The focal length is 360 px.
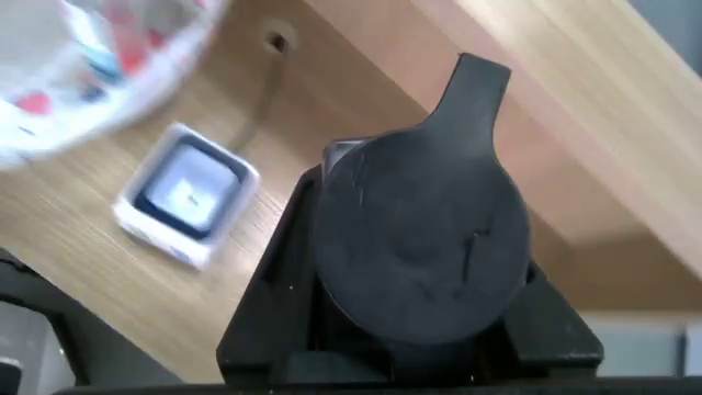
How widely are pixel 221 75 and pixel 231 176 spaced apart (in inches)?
5.59

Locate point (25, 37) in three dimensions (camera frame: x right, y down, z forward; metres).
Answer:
(-0.352, -0.171, 0.385)

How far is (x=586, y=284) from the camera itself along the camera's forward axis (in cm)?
44.3

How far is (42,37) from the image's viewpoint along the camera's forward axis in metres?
0.393

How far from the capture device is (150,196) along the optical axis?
37.1 cm

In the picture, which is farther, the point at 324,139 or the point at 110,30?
the point at 324,139

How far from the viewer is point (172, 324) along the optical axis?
0.363 meters

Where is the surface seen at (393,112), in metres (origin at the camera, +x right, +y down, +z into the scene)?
(0.059, -0.118, 0.509)

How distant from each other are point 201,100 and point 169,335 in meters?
0.270

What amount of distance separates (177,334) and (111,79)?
264 millimetres

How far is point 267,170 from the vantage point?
1.464 feet

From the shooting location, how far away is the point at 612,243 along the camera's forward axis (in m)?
0.435

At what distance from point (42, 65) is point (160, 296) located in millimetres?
288

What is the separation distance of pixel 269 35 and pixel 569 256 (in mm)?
501

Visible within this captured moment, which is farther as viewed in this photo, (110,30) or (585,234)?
(585,234)

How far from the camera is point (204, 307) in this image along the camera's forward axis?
1.239 ft

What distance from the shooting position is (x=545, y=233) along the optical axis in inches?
19.91

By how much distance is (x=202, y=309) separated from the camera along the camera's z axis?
0.376 metres

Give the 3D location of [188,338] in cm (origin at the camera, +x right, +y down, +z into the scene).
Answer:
(-16.7, 14.6, 36.6)

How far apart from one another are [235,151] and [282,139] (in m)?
0.061
